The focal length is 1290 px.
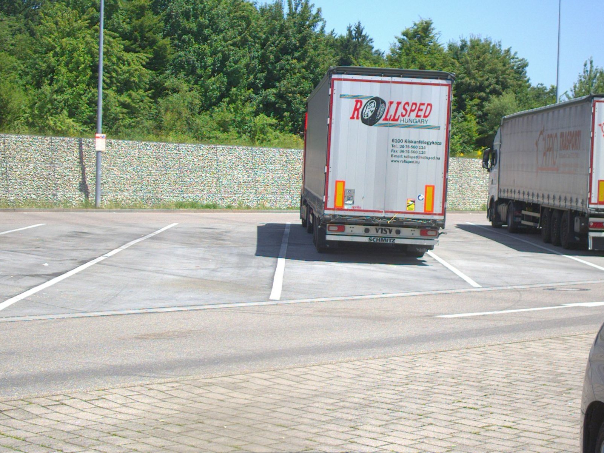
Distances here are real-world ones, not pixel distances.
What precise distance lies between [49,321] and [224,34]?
4283 centimetres

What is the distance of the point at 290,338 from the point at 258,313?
124 inches

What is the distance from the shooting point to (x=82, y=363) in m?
11.3

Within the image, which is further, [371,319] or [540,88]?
[540,88]

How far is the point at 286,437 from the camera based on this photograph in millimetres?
7579

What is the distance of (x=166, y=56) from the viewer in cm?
5593

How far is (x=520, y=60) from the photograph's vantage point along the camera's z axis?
7243 centimetres

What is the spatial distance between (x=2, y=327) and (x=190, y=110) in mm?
40991

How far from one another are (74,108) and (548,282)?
102 ft

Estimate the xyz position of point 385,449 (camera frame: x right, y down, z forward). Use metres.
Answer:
(0.47, 1.25, 7.31)

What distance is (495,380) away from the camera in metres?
10.0

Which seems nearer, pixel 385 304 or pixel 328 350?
pixel 328 350

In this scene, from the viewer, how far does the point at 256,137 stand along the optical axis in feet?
189

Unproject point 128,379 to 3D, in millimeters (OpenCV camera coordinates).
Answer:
(-1386, 1215, 10351)

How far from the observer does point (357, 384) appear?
9.63 m

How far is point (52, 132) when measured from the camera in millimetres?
49031

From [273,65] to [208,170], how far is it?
882 centimetres

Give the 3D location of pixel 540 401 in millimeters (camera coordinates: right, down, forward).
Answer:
(1673, 1219, 9091)

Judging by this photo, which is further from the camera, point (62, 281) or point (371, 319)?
point (62, 281)

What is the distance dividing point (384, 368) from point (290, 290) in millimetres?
10306

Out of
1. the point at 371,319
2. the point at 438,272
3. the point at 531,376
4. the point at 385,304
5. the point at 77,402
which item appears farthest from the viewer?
the point at 438,272

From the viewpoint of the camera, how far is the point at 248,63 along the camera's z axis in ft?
189

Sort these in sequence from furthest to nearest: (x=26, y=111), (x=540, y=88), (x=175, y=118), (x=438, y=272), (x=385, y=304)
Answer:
(x=540, y=88) > (x=175, y=118) > (x=26, y=111) > (x=438, y=272) > (x=385, y=304)
